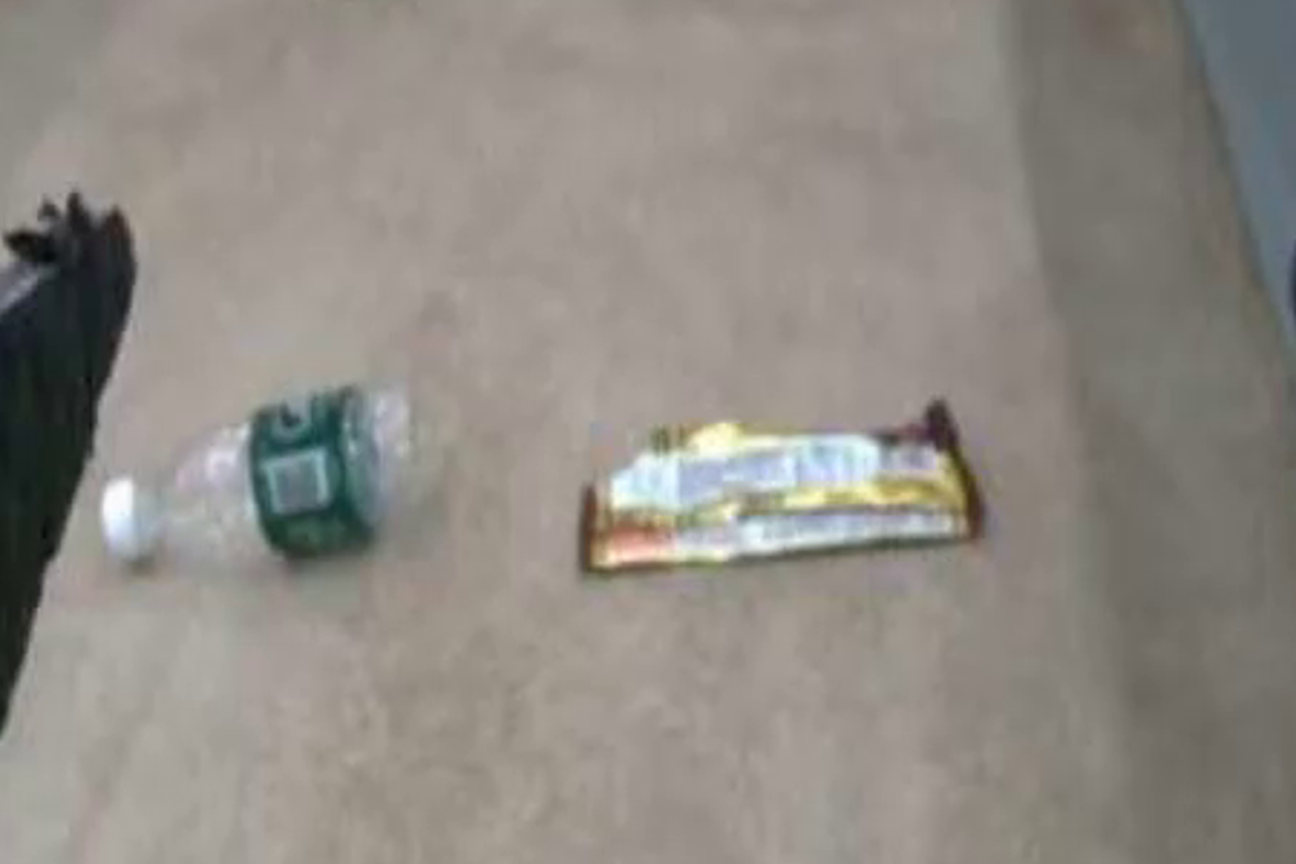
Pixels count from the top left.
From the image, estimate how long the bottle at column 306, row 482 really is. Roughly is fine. 18 cm.
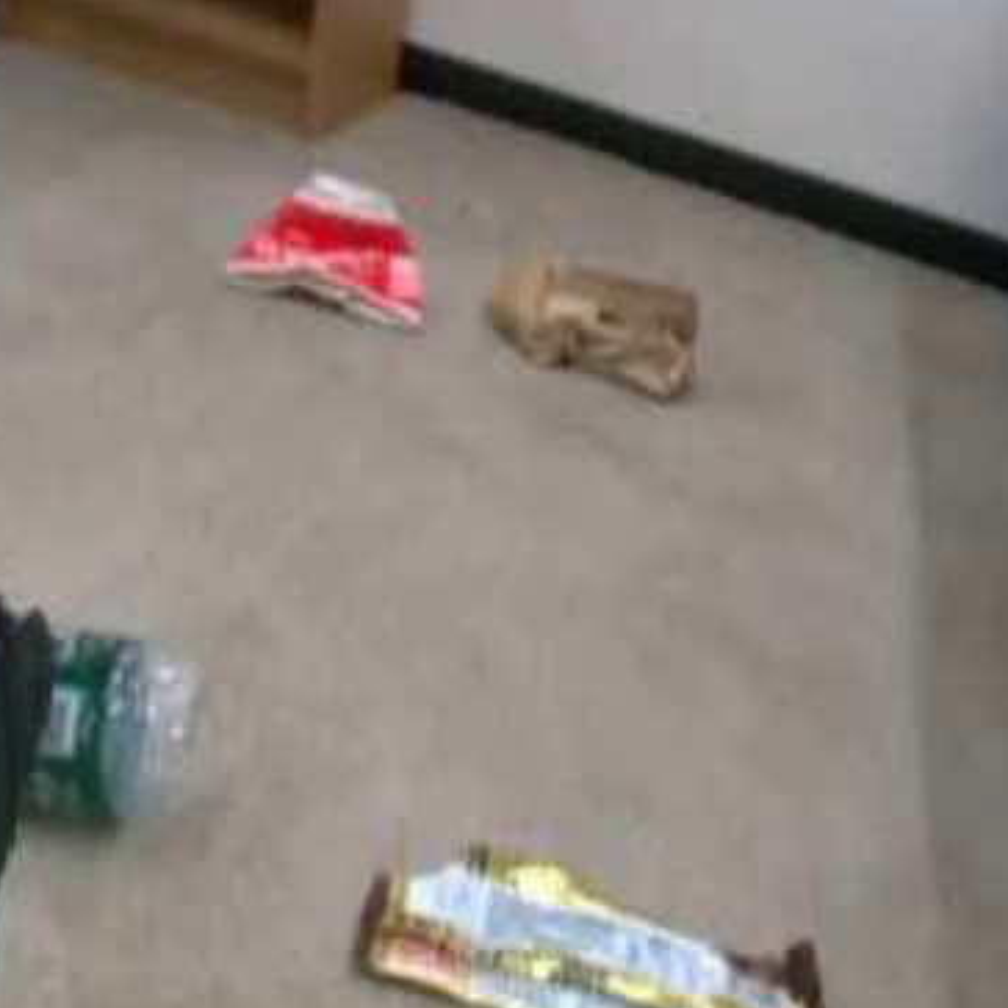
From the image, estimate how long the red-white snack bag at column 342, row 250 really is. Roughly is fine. 14 cm.
